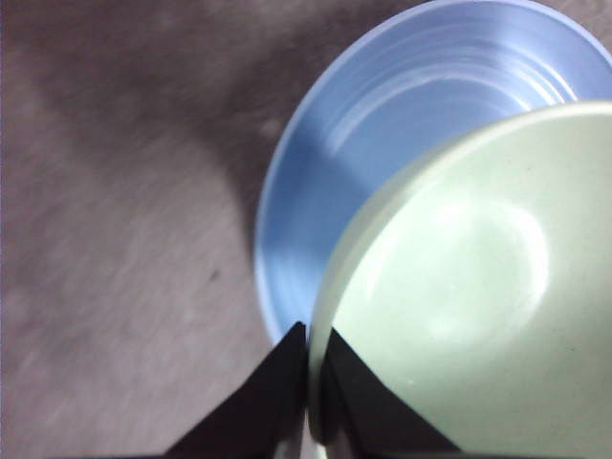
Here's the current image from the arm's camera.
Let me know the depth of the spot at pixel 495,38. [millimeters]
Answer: 190 mm
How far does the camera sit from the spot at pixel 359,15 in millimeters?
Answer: 189 mm
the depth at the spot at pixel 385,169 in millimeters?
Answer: 201 mm
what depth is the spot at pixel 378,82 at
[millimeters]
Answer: 187 mm
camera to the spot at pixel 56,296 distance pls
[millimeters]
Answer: 183 mm
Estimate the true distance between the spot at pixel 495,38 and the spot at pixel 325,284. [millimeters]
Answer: 153 mm
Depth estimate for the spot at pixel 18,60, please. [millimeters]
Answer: 163 mm
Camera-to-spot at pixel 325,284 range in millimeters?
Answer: 98 mm
